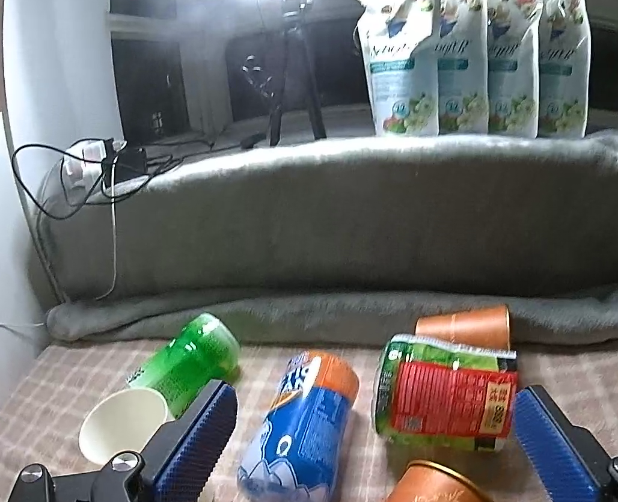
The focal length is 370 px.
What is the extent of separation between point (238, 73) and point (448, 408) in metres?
1.175

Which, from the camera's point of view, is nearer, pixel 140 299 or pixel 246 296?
pixel 246 296

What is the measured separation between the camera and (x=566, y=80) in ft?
1.141

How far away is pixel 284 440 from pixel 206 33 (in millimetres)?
1198

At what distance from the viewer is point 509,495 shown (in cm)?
19.0

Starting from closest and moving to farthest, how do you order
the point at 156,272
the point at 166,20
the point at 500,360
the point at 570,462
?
1. the point at 570,462
2. the point at 500,360
3. the point at 156,272
4. the point at 166,20

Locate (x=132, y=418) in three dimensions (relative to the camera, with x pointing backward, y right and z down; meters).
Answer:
(-0.238, -0.139, 0.120)

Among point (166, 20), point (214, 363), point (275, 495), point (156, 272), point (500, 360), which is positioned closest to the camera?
point (275, 495)

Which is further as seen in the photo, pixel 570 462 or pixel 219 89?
pixel 219 89

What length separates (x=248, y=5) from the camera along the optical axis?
3.156 feet

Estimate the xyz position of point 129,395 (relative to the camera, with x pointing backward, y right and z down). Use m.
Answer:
(-0.237, -0.137, 0.102)

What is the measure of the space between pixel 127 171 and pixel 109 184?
0.106ft

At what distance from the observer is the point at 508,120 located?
1.307 feet

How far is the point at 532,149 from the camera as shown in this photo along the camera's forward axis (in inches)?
11.89

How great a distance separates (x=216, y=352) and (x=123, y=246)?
0.229 m

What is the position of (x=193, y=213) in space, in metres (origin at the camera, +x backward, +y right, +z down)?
(-0.417, -0.135, -0.045)

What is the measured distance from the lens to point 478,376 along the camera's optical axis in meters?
0.214

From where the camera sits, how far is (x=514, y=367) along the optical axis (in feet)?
0.695

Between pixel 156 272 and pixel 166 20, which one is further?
pixel 166 20

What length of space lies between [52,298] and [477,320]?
2.262ft

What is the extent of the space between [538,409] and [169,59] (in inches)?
48.08

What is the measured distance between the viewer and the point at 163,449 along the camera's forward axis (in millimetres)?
77

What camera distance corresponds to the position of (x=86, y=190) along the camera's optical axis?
0.456m
